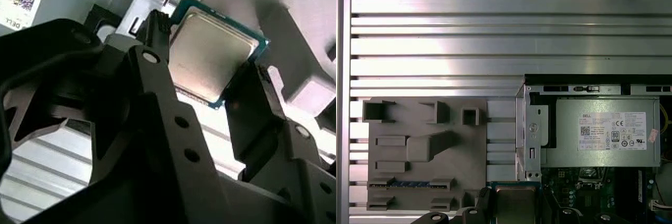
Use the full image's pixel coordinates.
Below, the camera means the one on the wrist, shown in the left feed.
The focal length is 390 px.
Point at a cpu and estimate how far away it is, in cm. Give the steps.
Pixel: (208, 54)
Endpoints: (186, 92), (227, 17)
Size in pixels = sqrt((227 - 186)^2 + (92 - 17)^2) = 85 px
Physical size: about 3.4 cm
Depth = focal length * physical size / size in pixels = 390 * 3.4 / 85 = 15.6 cm
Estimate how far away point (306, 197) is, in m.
0.09
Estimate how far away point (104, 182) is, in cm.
7.5
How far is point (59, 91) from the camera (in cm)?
10.5
